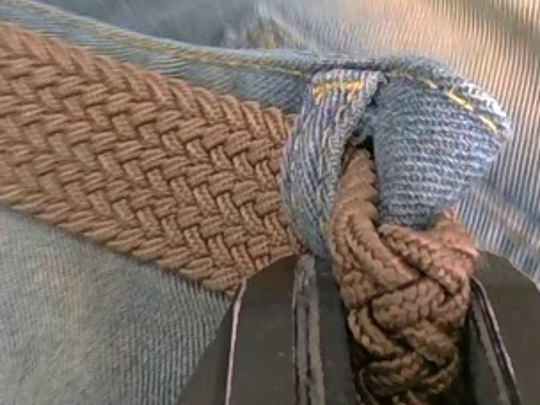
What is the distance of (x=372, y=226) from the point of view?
0.079 m

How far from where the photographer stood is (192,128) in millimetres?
108

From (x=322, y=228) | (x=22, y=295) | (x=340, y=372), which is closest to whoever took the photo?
(x=340, y=372)

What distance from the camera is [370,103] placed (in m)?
0.091

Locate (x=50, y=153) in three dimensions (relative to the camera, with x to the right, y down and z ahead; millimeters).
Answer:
(-34, -8, 113)

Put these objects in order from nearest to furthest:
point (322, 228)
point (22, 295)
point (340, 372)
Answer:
point (340, 372), point (322, 228), point (22, 295)

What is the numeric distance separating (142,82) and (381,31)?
0.200 ft

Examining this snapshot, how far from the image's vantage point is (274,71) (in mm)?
109

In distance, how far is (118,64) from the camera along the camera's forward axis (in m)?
0.114

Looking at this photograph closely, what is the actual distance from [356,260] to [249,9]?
0.092 meters

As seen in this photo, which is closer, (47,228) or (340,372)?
(340,372)

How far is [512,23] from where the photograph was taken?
146 mm

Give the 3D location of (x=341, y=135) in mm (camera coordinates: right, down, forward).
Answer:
(9, -9, 90)

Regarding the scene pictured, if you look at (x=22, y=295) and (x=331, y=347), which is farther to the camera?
(x=22, y=295)

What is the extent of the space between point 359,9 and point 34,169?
0.257 feet

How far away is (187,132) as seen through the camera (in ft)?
0.354

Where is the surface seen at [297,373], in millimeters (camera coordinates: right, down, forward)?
(3, 16, 66)

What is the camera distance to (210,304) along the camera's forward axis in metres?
0.104

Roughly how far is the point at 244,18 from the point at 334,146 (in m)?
0.072

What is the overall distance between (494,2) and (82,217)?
98mm

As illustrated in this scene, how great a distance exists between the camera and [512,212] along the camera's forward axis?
12.6 centimetres

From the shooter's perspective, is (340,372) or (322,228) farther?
(322,228)
